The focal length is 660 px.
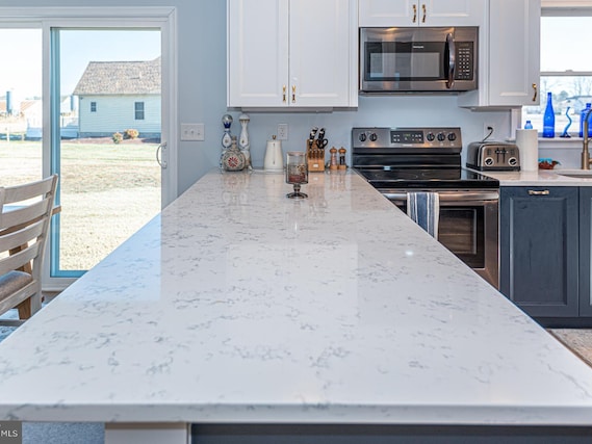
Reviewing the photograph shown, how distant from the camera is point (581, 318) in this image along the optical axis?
144 inches

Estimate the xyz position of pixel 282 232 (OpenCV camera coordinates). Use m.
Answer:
(-0.03, 0.03, 1.69)

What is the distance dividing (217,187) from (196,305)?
6.49 feet

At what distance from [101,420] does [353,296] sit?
50 centimetres

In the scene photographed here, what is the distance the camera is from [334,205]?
2251mm

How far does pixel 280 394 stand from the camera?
671 mm

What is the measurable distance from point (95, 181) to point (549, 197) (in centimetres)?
277

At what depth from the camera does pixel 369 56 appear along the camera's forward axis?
376 cm

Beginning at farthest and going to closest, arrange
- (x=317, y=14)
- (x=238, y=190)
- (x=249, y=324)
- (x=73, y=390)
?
(x=317, y=14) → (x=238, y=190) → (x=249, y=324) → (x=73, y=390)

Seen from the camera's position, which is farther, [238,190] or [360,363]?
[238,190]

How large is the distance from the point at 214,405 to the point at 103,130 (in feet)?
12.7

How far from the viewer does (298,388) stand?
688mm

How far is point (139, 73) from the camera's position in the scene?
13.9ft

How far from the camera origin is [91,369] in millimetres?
732

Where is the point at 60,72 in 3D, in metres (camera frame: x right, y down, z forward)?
(-1.50, -0.96, 4.21)

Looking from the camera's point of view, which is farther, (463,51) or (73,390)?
(463,51)

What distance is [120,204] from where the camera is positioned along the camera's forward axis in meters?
4.34

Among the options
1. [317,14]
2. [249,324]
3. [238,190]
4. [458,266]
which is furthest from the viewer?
[317,14]

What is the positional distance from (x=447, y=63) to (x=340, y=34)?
24.6 inches

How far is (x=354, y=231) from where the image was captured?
1.70m

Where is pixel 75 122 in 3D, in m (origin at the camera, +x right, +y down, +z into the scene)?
(-1.42, -0.64, 4.24)

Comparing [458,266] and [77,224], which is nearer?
[458,266]

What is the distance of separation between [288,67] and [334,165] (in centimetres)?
65
